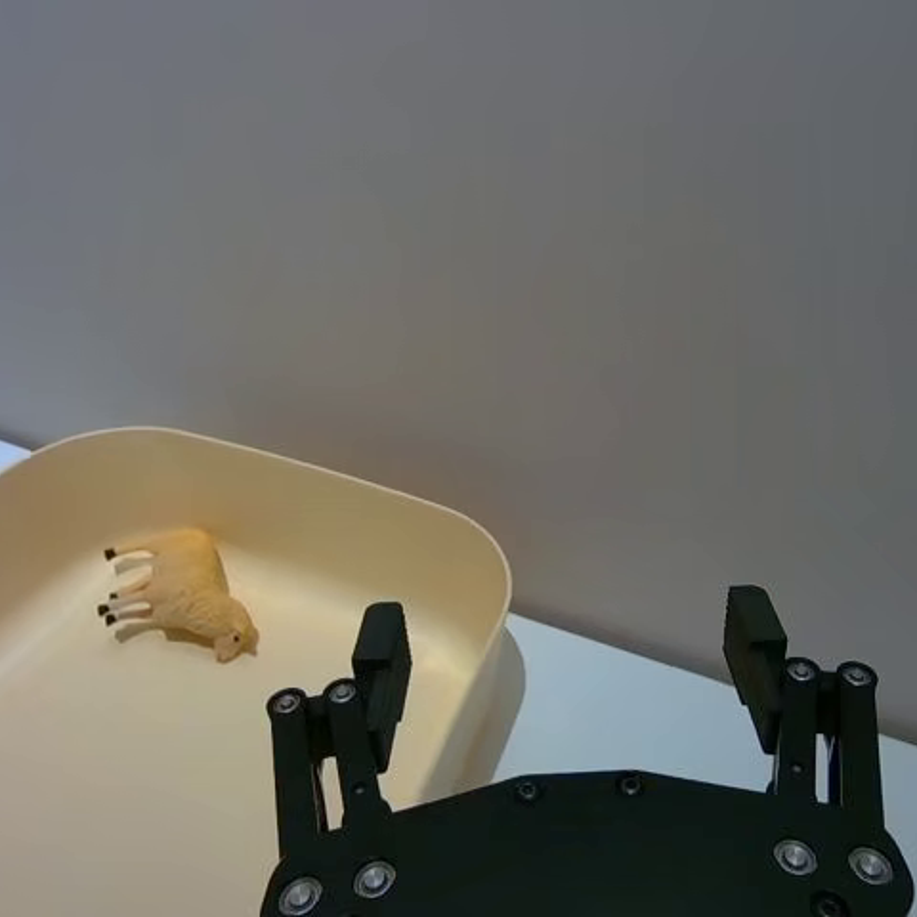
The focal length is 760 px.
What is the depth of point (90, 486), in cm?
37.3
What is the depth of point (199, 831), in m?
0.30
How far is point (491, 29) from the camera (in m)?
0.24
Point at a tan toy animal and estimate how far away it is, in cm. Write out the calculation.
Pixel: (182, 593)
Edge pixels: (171, 631), (203, 531)
Size in pixels = √((203 - 171)² + (631 - 531)²) = 105 px
True size ≈ 5.3 cm
Distance from the camera = focal length · true size / size in pixels = 760 · 5.3 / 105 = 38.4 cm
